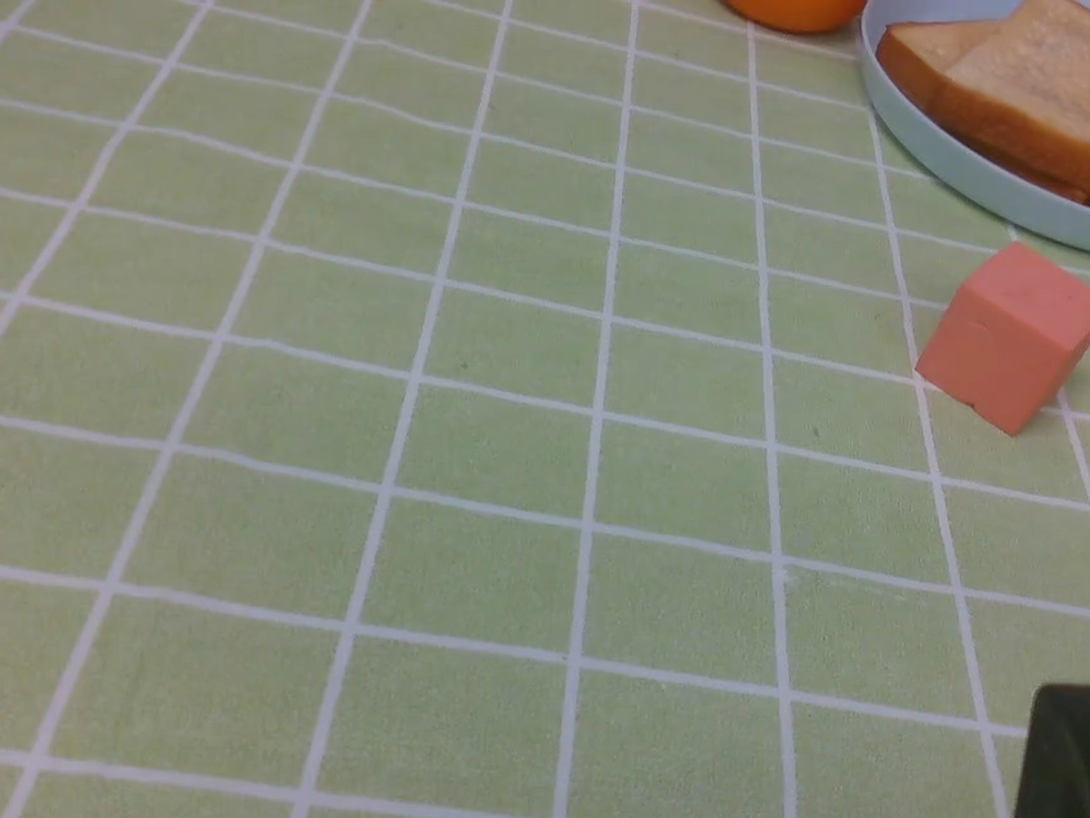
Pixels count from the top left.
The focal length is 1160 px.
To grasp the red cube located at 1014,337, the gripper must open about 37 mm.
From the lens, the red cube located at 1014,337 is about 315 mm away.
